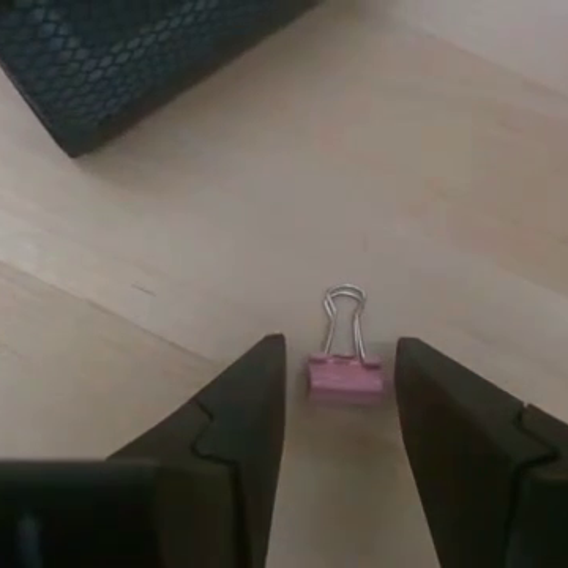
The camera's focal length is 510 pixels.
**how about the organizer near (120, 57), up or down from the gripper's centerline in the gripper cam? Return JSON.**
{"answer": "up"}

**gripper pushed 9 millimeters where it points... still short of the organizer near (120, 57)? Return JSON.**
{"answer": true}

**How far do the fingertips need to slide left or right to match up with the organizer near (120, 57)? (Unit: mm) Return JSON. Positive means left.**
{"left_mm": 46}

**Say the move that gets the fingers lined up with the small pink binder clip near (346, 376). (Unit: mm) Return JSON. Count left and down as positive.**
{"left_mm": -1, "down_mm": 1}

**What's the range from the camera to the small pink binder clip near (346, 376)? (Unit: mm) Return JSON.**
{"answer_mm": 108}

